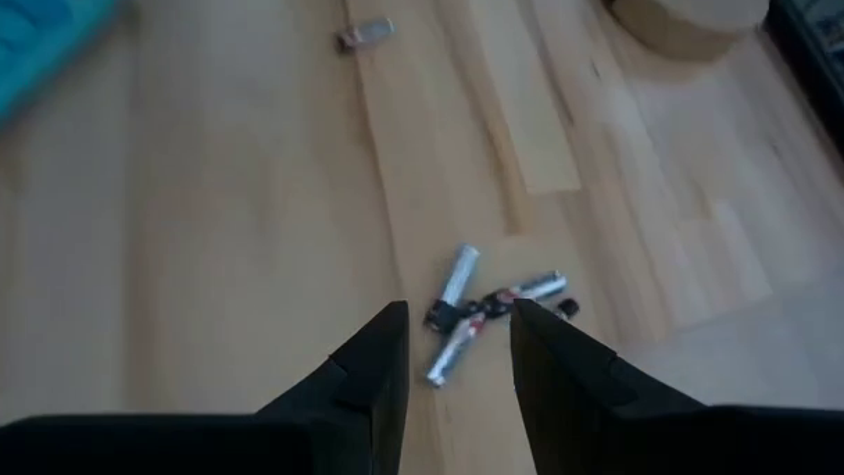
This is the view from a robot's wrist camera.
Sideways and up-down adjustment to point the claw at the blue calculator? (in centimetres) left 21.1 / up 7.8
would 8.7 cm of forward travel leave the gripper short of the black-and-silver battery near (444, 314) yes
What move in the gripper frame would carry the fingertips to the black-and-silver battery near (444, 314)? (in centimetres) right 0.9 / down 6.5 / forward 11.4
